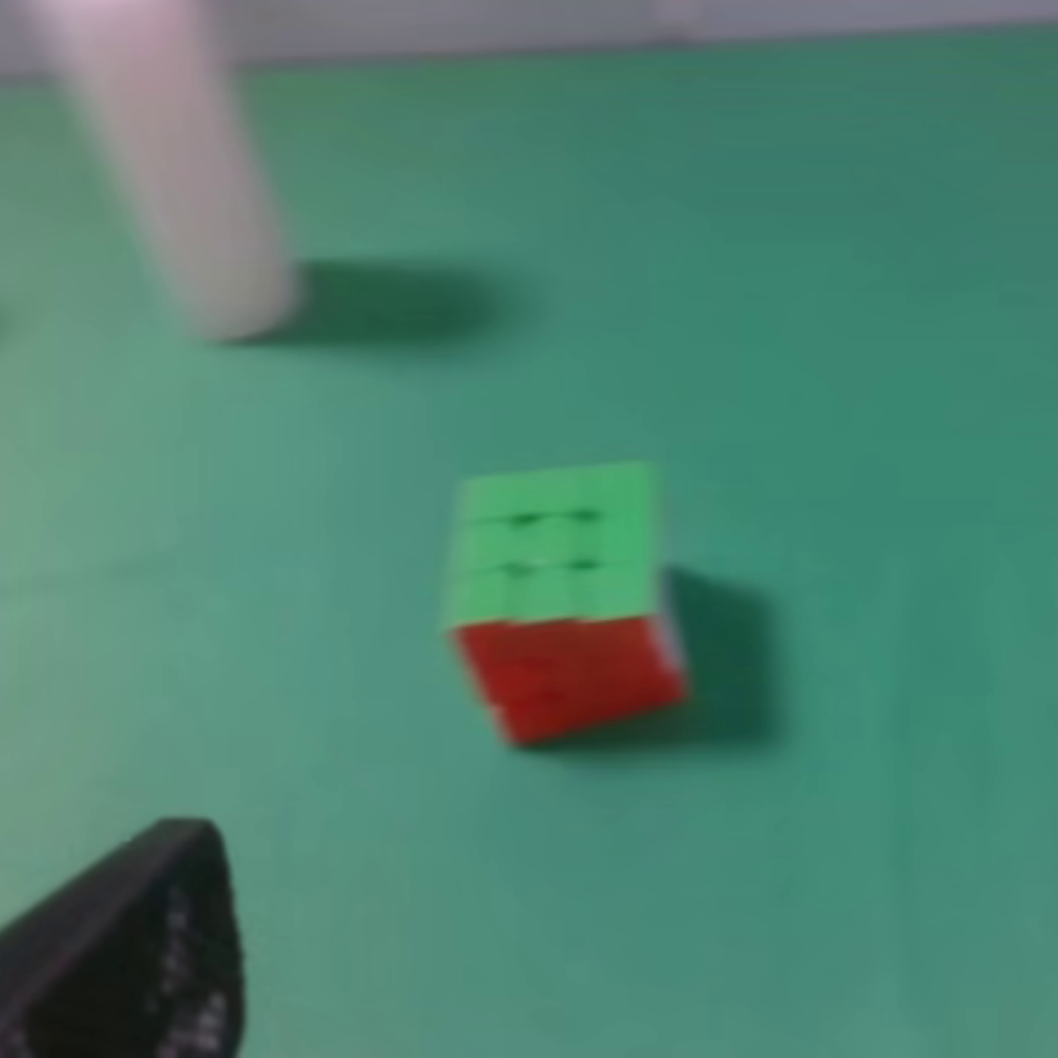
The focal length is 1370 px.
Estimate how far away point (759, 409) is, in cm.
50.4
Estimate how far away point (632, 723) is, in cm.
42.1
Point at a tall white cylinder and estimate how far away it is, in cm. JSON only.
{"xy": [134, 43], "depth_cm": 43.5}
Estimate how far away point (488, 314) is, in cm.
54.9
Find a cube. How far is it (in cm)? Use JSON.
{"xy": [560, 623], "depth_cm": 37.9}
